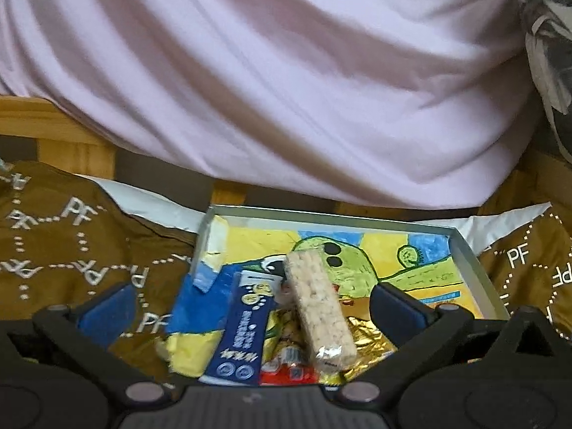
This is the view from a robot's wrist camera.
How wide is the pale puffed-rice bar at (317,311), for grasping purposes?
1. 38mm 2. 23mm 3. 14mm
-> 1. 38mm
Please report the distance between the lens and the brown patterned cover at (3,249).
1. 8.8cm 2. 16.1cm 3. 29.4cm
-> 3. 29.4cm
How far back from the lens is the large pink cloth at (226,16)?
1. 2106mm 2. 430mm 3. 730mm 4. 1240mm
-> 2. 430mm
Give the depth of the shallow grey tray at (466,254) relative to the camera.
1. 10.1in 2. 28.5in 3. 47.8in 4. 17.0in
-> 4. 17.0in
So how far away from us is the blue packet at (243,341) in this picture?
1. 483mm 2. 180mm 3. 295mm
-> 3. 295mm
